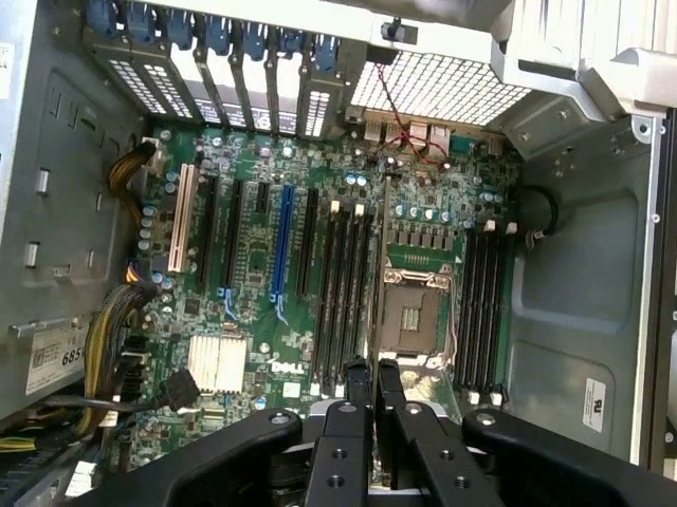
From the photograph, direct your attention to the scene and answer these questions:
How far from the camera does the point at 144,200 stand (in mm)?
337

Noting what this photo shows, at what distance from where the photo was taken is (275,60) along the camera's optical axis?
241mm

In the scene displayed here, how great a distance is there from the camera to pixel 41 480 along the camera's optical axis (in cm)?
26.5

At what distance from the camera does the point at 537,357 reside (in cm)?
32.8

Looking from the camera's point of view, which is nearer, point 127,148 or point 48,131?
point 48,131

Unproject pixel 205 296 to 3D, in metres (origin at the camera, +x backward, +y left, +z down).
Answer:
(-0.341, 0.108, 0.031)

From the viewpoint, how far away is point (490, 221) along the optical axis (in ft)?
1.164

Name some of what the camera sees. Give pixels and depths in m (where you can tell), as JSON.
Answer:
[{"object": "ram", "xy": [380, 265]}, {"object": "processor socket", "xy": [413, 311], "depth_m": 0.360}]

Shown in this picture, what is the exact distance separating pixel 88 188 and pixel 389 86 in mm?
209

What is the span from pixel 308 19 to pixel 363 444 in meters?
0.197

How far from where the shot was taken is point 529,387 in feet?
1.094

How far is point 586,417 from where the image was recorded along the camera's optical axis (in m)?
0.267

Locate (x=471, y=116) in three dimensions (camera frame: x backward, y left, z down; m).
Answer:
(-0.322, -0.104, -0.110)

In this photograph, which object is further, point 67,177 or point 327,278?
point 327,278

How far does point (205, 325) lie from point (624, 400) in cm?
29.3

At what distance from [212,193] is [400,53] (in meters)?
0.179

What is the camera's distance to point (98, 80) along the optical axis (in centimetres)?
25.8

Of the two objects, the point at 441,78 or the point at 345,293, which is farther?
the point at 345,293
